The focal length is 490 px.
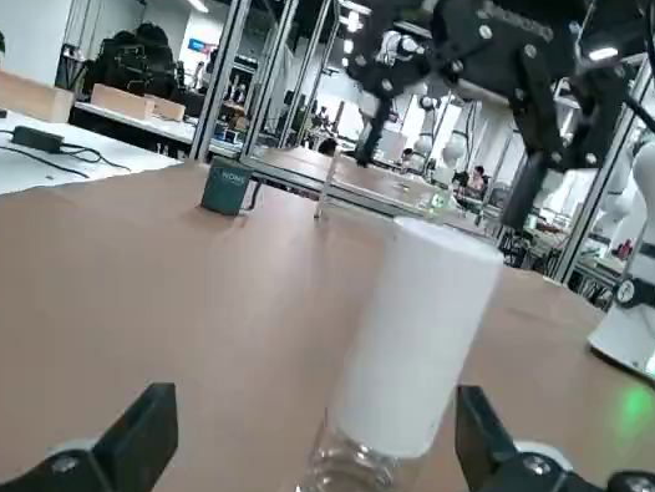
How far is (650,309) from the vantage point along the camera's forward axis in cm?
75.4

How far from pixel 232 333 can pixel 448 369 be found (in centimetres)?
28.0

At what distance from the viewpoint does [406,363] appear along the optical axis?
243mm

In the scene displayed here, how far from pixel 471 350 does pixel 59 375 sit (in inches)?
19.17

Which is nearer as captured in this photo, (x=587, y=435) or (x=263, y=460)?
(x=263, y=460)

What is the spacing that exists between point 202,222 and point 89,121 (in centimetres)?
161.5

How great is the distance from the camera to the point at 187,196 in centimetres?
99.6

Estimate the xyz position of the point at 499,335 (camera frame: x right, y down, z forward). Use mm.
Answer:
(268, 139, 743)

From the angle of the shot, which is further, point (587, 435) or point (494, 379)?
point (494, 379)

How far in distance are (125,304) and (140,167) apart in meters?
0.754

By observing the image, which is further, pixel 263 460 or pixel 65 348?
pixel 65 348

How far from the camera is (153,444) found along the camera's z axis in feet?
0.420

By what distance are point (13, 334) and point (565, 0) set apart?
1.512 ft

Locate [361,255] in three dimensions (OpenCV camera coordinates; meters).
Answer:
(0.069, 0.020, 0.972)

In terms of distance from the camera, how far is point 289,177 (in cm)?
204.7

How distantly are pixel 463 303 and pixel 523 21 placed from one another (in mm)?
221

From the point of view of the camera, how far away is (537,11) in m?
0.327

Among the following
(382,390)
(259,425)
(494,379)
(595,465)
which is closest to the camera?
(382,390)

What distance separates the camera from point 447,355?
0.244m

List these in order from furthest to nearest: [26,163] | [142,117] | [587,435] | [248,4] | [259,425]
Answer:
[142,117], [248,4], [26,163], [587,435], [259,425]

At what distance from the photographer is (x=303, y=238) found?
3.154 feet

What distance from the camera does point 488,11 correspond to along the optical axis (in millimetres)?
331

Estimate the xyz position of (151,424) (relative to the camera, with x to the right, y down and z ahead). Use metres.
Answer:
(-0.045, 0.046, 0.127)
